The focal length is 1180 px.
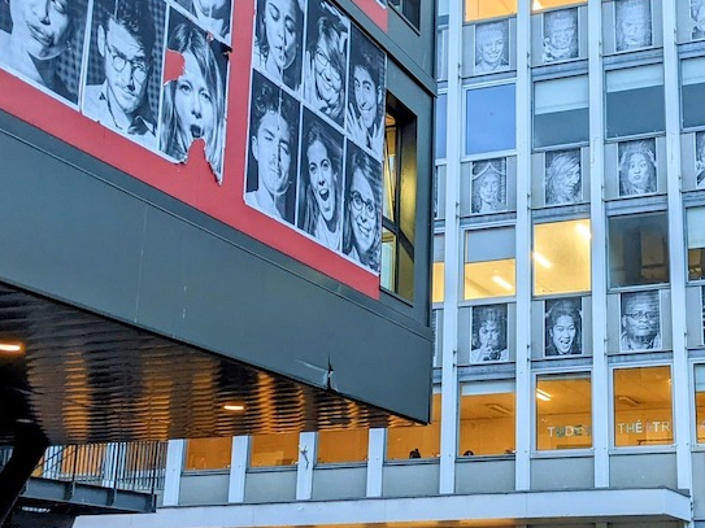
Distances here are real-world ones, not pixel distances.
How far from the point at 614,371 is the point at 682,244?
10.9 feet

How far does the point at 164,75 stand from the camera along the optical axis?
36.9ft

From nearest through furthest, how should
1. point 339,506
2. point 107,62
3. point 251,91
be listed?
point 107,62 → point 251,91 → point 339,506

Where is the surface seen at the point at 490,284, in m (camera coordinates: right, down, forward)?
(3.35, 0.51, 28.49)

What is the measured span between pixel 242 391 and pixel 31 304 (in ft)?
12.9

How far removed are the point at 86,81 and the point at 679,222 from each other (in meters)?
18.9

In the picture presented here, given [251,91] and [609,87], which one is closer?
[251,91]

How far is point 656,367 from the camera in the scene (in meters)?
26.2

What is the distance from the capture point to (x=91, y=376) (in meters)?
12.9

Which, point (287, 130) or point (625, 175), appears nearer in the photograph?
point (287, 130)

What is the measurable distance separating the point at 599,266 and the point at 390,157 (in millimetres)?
12271

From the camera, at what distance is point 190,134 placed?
11524 millimetres

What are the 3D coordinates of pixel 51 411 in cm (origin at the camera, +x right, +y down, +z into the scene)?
(-367, 183, 1522)

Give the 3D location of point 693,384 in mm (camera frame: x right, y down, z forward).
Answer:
(7631, 2718, 25640)

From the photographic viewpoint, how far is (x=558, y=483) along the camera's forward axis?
26432 millimetres

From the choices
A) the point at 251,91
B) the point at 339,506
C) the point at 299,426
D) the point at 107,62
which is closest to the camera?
the point at 107,62

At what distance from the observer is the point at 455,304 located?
28719 millimetres

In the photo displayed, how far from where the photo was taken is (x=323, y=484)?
2894 cm

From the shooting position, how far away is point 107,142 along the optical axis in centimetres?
1046

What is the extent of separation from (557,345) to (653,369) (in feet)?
7.77

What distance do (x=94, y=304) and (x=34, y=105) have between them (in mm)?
1649

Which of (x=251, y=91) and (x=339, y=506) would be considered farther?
(x=339, y=506)

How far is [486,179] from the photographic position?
96.5 feet
